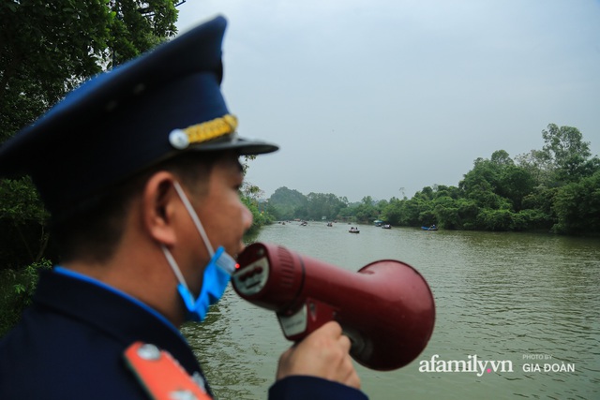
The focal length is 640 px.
Q: Pixel 188,187 is how far from the megaphone horn seen at 342,299? Reply in plain English.
A: The megaphone horn seen at 342,299 and pixel 188,187 are 242 mm apart.
Q: Pixel 195,83 is how far from pixel 102,228? Reply in plain English.
A: Pixel 102,228 and pixel 195,83 are 164 mm apart.
Q: Is the megaphone horn more distant from the camera than 1000 mm? Return a boolean.
A: false
Q: depth of pixel 195,83
Reply in plain English.
A: The camera's distance to pixel 195,83 comes out to 616 mm.
Q: Looking at this photo, what's the depth of pixel 125,260? Reply in plain English.
A: In this image, the depth of pixel 125,260 is roughly 569 mm.
Q: What depth would a depth sensor at the camera report for pixel 188,187? Reply in plain English.
A: Pixel 188,187 appears at a camera distance of 591 mm.
